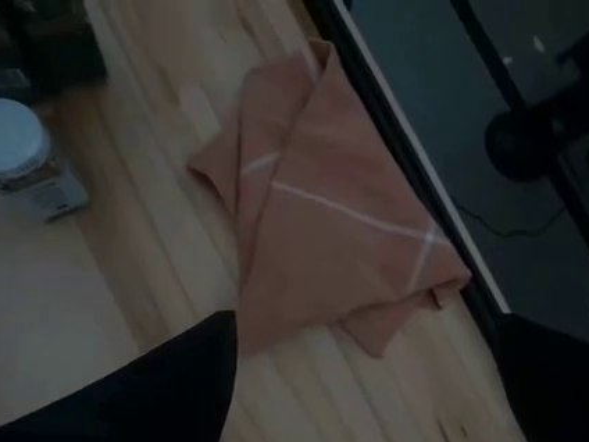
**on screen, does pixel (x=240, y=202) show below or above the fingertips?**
Above.

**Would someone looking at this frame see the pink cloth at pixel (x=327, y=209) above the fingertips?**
Yes.

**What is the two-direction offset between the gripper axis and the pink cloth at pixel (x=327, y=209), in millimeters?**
13 millimeters to the left; 49 millimeters down.

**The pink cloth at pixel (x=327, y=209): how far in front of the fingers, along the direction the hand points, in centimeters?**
About 28.9 centimeters.

